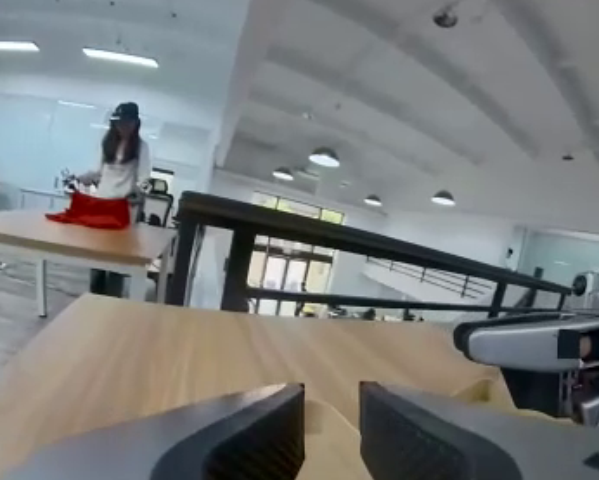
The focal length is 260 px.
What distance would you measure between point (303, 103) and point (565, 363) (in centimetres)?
586.9

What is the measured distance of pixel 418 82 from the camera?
364.4cm

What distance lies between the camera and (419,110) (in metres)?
4.370

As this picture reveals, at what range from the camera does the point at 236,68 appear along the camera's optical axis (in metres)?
2.026

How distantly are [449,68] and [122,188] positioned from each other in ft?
14.216

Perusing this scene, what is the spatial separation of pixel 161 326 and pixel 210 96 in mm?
5289

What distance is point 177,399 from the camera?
29.3 cm

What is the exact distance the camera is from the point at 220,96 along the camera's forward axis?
468.3 centimetres

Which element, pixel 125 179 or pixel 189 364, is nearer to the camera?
pixel 189 364

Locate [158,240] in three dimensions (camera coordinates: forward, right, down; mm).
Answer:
(1353, -758, -4)

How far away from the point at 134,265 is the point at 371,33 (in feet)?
12.623

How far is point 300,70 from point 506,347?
5.017 meters

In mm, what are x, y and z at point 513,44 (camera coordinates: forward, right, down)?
(2136, 2484, -2452)

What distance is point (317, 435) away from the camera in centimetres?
25.8

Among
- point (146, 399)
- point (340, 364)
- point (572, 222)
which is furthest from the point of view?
point (572, 222)

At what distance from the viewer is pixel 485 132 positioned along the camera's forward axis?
4267mm

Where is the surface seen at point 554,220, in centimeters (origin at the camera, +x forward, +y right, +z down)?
(394.1, 523.2, -46.2)

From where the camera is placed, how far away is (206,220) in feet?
2.248

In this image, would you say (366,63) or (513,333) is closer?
(513,333)

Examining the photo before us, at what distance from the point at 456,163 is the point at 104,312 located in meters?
7.256

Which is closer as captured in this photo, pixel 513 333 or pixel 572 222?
pixel 513 333

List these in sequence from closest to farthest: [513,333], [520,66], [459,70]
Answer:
[513,333] → [520,66] → [459,70]

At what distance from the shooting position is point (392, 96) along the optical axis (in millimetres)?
4220
